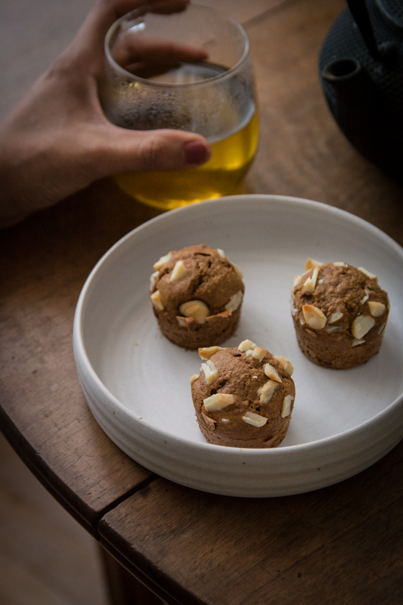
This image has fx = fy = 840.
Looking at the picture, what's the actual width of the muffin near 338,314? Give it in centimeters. 4.7 cm
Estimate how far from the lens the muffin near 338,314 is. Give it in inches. 16.2 in
